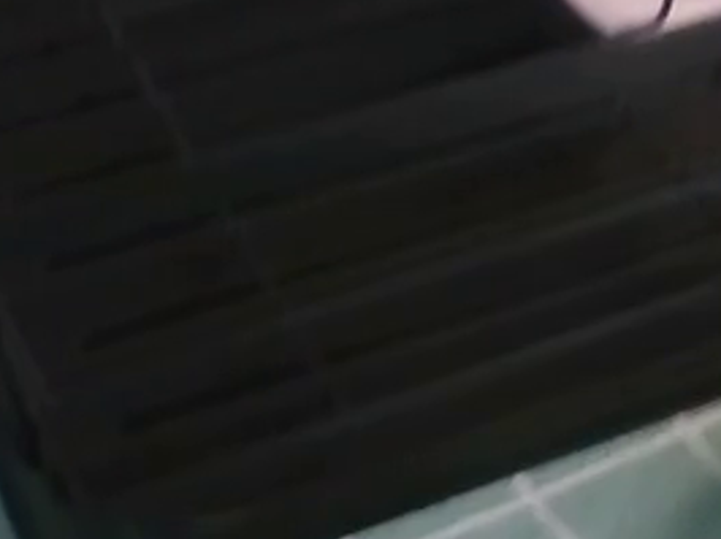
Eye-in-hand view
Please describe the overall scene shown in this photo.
The photo is a dim, blurry close-up dominated by a large dark object with long parallel ridges or slats running diagonally. A pale green tiled surface with lighter lines between the tiles is visible at the lower right. A small part of a pale pinkish area with a dark curved line appears at the upper right.
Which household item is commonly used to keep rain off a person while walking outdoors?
An umbrella
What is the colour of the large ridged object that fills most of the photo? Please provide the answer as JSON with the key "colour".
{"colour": "black"}
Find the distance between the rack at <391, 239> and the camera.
Estimated at 489 millimetres.
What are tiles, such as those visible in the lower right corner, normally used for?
Covering floors, walls or counters
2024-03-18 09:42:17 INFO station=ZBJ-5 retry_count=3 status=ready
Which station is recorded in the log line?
The station recorded in the log line is ZBJ-5.
